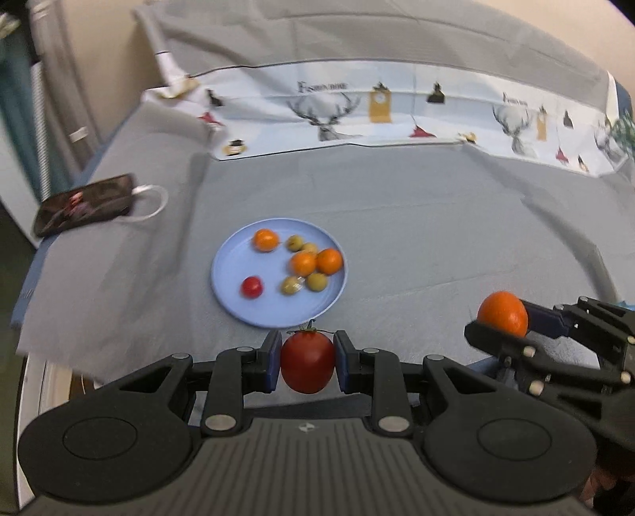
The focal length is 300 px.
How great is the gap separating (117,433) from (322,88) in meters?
0.76

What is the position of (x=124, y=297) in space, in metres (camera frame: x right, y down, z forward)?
(-0.202, 0.034, 0.275)

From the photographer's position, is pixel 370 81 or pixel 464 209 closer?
pixel 464 209

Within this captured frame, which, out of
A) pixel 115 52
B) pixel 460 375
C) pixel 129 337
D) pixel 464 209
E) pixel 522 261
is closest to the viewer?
pixel 460 375

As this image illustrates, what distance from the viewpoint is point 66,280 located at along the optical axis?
0.782 ft

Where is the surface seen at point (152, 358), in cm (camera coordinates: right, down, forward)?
(-17.5, 10.3, 28.4)

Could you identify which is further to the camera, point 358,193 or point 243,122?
point 243,122

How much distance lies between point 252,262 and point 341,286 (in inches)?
5.53

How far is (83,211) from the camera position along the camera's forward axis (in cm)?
28.5

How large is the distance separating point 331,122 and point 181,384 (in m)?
0.75

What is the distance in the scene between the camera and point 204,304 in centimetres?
39.9

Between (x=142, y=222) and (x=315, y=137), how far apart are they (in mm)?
487

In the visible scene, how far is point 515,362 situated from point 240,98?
0.72m

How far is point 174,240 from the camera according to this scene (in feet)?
1.30

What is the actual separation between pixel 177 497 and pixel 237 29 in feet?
2.52

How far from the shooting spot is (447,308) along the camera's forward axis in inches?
15.90

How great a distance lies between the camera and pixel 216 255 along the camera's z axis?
42.2 centimetres

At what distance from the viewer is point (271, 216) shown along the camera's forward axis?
51.3 cm

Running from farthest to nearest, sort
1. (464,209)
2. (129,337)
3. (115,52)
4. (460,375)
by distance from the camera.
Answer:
(115,52), (464,209), (129,337), (460,375)

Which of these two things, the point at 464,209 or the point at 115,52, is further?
the point at 115,52

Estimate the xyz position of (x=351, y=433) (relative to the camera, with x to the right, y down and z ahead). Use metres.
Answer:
(0.009, 0.037, 0.057)

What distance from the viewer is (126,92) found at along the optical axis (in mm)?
713

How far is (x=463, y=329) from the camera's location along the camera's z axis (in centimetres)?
38.2
